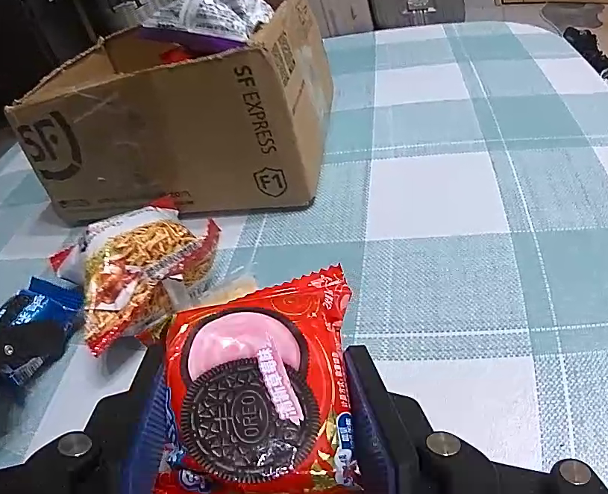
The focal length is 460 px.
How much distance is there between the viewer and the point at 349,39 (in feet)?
1.737

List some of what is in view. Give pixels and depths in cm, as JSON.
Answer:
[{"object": "red cookie pack", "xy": [260, 402], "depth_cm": 9.5}]

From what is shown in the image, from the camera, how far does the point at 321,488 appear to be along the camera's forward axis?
9.2 cm

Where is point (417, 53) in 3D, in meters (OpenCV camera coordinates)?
(0.126, -0.208, 0.454)

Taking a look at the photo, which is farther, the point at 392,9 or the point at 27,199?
the point at 392,9

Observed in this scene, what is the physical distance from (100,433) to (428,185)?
25.3cm

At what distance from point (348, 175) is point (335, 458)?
0.792 feet

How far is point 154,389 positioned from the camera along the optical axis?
94mm

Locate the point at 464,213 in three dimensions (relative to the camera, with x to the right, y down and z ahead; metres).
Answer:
(0.096, -0.020, 0.261)

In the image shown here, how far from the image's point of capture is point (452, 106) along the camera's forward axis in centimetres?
35.4

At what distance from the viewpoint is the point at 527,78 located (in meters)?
0.367

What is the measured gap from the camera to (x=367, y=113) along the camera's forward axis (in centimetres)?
37.6

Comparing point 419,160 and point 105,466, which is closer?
point 105,466

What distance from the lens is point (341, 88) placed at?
423mm

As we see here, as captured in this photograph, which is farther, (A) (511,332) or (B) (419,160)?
(B) (419,160)

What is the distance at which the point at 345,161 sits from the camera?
1.071 ft

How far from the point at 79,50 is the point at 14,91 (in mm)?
490

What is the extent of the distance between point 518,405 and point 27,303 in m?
0.253
